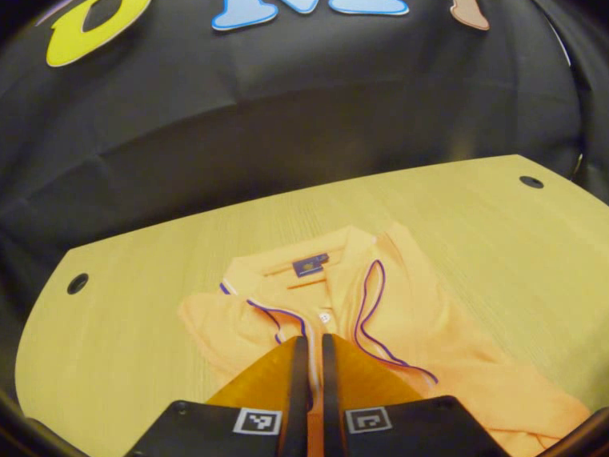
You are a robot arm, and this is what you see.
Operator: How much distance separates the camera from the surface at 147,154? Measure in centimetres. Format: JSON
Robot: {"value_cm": 40.6}
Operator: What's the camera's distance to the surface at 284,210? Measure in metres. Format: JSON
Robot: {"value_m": 0.406}
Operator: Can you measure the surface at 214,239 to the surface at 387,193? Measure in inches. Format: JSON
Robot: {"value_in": 11.2}
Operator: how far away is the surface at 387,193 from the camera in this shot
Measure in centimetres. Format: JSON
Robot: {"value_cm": 39.6}
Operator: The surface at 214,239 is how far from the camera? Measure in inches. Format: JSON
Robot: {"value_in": 14.5}
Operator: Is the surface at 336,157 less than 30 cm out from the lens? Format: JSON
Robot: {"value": false}
